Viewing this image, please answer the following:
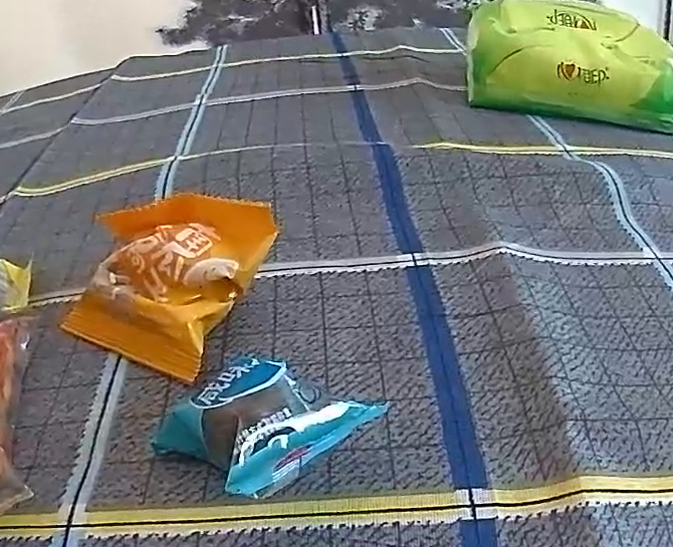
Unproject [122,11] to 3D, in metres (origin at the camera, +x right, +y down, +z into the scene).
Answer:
(-0.237, -0.323, 0.659)

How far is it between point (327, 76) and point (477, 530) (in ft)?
1.210

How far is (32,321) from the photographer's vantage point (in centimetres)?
21.9

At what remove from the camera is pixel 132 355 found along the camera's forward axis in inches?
7.63

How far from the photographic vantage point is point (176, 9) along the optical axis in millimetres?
666

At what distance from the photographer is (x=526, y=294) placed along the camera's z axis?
0.683 feet

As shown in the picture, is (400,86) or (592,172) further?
(400,86)

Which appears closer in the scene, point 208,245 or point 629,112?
point 208,245

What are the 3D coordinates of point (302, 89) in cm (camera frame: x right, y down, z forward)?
(-2.0, -12.9, 41.8)

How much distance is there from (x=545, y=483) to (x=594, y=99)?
273mm

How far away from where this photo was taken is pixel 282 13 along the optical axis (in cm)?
68.0

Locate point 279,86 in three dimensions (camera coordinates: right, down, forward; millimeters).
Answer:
(-37, -135, 428)

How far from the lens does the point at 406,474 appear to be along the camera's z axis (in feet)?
0.495

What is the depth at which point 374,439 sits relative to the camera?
0.537 ft

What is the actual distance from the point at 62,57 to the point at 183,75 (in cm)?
30.2

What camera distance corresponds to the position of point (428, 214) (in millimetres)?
262

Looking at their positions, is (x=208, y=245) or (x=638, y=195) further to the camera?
(x=638, y=195)

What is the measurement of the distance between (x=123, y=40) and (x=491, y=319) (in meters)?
0.640

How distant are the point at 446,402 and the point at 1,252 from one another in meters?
0.220

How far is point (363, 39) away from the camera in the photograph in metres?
0.537

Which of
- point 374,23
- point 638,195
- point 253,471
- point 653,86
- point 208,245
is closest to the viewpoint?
point 253,471

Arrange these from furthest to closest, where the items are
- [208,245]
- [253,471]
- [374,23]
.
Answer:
1. [374,23]
2. [208,245]
3. [253,471]

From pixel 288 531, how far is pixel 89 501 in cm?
5.6
